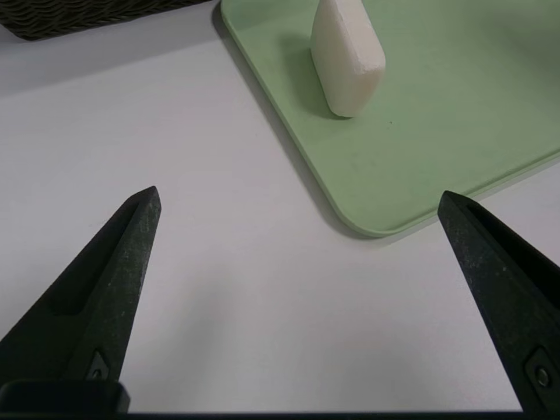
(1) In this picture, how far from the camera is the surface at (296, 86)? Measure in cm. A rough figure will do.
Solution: 32 cm
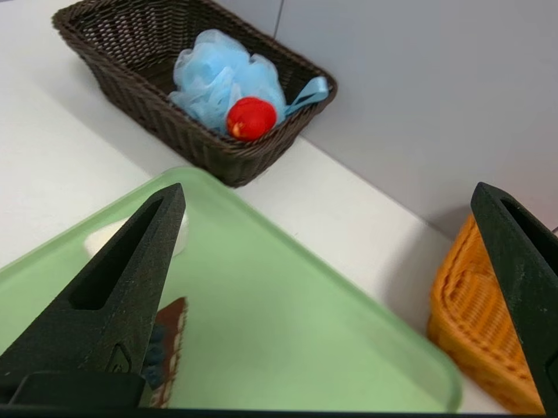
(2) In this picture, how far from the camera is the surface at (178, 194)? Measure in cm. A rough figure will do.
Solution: 12 cm
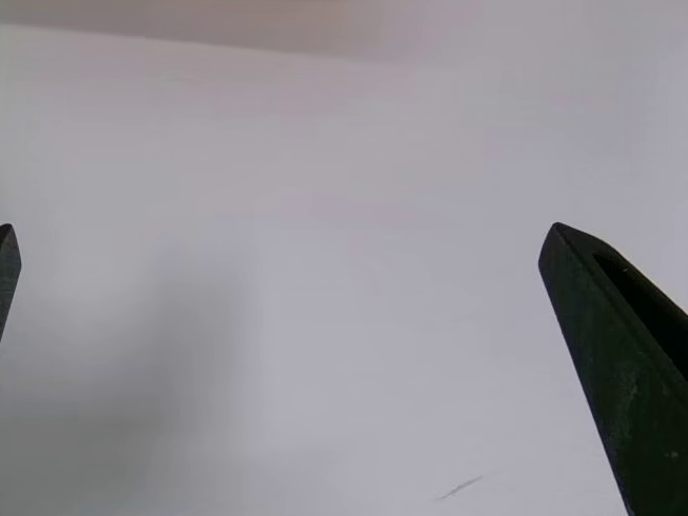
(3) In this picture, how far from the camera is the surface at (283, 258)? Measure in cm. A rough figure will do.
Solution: 29 cm
